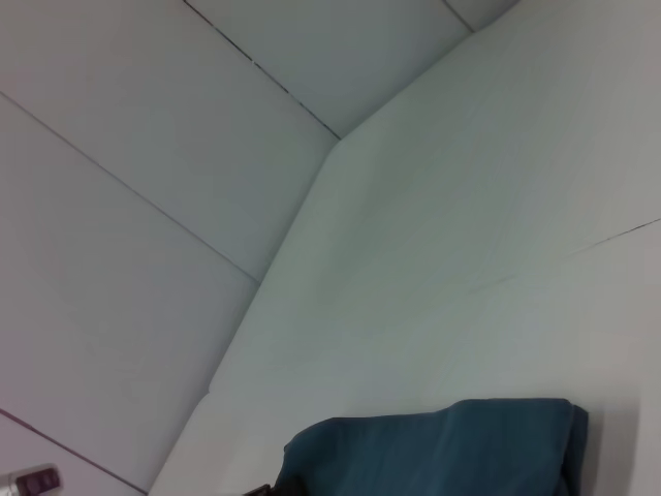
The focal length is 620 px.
the point at (x=276, y=460) / the point at (x=264, y=84) distance (centimetres): 78.6
the point at (x=311, y=23) to the point at (x=184, y=361) dist (centimetres): 60.3
the point at (x=264, y=84) depth (centimetres): 120.4
direct distance the point at (x=378, y=122)–the point at (x=295, y=131) (centimetres): 19.7
depth of the point at (x=184, y=361) (centimetres): 98.2
the point at (x=311, y=23) camera depth (centimetres): 107.7
nearest pick (the point at (x=295, y=131), the point at (x=320, y=471)): point at (x=320, y=471)
